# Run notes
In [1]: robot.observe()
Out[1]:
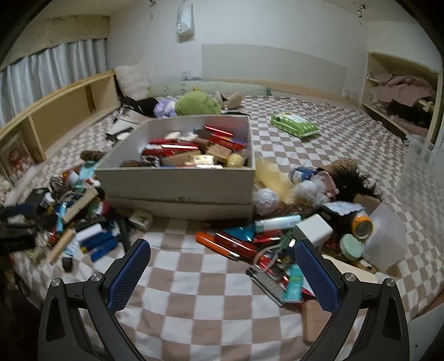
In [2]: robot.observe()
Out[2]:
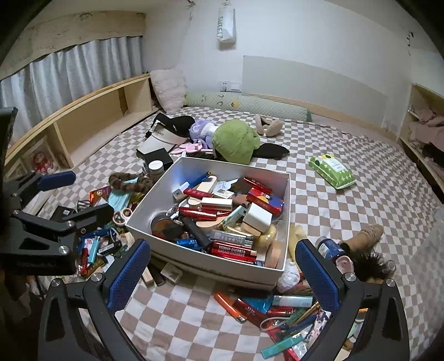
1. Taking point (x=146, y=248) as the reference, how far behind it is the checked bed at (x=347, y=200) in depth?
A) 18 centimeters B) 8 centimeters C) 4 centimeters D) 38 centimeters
D)
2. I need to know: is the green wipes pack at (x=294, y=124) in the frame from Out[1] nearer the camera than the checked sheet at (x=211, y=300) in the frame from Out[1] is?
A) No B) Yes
A)
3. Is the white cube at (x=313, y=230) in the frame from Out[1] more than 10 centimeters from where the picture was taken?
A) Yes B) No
A)
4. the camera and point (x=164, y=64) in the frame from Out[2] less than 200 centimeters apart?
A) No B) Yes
B)
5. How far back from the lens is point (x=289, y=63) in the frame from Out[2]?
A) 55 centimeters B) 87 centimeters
B)
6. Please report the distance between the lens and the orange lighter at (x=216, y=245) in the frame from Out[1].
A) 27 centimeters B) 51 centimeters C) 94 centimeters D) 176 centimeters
A)
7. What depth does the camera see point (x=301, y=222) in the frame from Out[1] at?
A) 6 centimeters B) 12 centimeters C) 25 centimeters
C)
